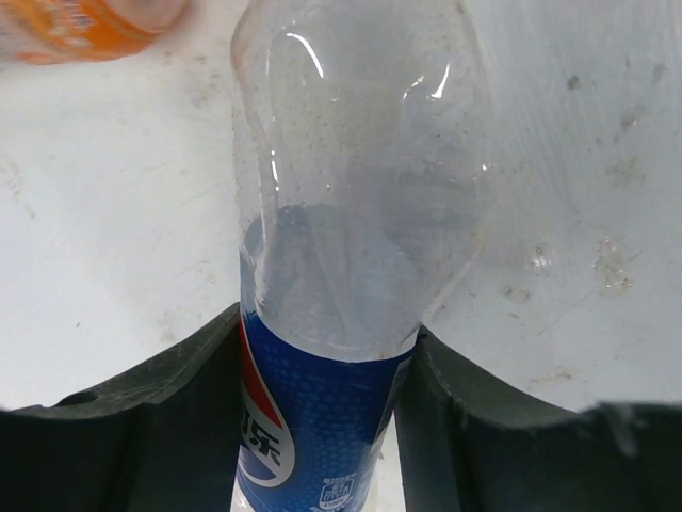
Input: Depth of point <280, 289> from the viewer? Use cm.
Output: roughly 13.2 cm
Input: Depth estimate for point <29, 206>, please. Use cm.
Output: roughly 25.3 cm
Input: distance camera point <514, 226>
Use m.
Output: roughly 0.166 m
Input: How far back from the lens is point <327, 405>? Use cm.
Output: roughly 11.2 cm
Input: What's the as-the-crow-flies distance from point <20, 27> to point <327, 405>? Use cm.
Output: roughly 15.0 cm
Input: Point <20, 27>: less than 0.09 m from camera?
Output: no
